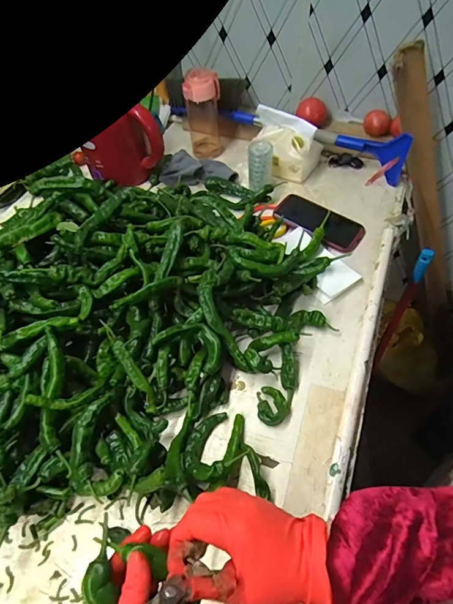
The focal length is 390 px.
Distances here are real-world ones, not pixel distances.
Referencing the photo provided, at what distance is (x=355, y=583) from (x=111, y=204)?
22.26 inches

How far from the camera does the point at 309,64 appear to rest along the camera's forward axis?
0.898m

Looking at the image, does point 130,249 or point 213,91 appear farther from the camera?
point 213,91

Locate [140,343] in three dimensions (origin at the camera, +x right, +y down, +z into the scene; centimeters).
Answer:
(-12.5, 6.1, 56.5)

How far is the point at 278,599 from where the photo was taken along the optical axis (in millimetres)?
297

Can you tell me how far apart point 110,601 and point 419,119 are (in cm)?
94.6

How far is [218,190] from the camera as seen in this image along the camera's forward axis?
0.860 metres

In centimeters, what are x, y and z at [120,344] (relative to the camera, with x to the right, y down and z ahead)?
(-14.8, 6.0, 54.4)

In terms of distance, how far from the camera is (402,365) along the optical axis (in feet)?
4.143

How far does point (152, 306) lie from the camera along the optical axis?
577mm

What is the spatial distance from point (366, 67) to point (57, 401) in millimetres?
915

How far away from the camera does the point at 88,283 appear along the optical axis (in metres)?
0.582

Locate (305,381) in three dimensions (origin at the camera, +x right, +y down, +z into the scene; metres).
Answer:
(0.119, 0.119, 0.583)

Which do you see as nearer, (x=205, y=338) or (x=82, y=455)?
(x=82, y=455)

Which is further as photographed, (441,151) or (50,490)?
(441,151)

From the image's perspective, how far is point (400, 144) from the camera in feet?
2.608

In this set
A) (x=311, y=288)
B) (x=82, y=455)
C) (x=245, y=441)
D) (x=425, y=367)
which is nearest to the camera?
(x=82, y=455)

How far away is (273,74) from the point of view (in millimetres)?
945

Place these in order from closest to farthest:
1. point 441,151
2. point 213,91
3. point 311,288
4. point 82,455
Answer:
point 82,455
point 311,288
point 213,91
point 441,151

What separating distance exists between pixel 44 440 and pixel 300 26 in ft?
3.079

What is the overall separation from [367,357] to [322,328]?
0.083 m

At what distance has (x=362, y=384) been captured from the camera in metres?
0.560

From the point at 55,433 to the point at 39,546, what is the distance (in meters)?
0.135
